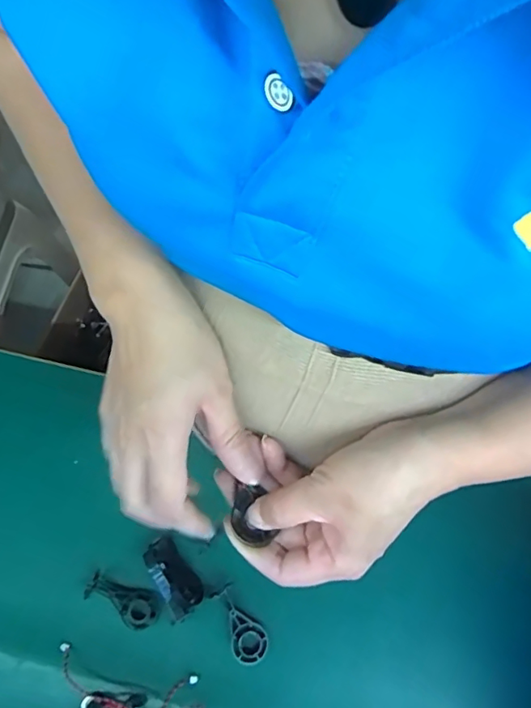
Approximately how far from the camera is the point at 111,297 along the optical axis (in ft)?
0.938

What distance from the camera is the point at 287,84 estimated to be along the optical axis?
0.477 feet

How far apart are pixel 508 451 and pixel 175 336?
0.178m

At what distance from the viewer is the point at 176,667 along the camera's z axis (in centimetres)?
42.5

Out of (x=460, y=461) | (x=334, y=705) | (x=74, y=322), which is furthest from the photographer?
(x=74, y=322)

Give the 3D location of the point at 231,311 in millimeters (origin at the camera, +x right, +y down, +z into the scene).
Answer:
(-19, -23, 292)

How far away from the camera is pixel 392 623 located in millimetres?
449

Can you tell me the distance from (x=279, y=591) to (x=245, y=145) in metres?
0.389

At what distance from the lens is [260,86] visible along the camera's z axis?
0.491 feet

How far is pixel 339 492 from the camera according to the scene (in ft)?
0.889

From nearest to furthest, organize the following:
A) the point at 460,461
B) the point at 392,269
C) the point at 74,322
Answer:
1. the point at 392,269
2. the point at 460,461
3. the point at 74,322

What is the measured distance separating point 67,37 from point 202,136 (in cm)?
6.0

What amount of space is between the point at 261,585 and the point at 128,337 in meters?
0.269

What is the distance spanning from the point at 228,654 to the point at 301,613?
0.067 meters

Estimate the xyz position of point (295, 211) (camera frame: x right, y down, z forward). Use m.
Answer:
(0.009, -0.043, 0.163)

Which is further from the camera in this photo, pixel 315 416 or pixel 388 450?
pixel 315 416

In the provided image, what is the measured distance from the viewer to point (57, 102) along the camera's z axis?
19.3 centimetres

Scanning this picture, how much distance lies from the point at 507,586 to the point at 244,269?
16.63 inches

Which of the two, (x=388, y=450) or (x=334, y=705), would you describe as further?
(x=334, y=705)

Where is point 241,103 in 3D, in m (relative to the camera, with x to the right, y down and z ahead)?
(-0.007, -0.072, 0.155)

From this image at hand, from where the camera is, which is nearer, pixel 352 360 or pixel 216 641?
pixel 352 360

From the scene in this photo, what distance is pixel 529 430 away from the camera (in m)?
0.266

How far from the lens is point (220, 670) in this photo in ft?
1.392
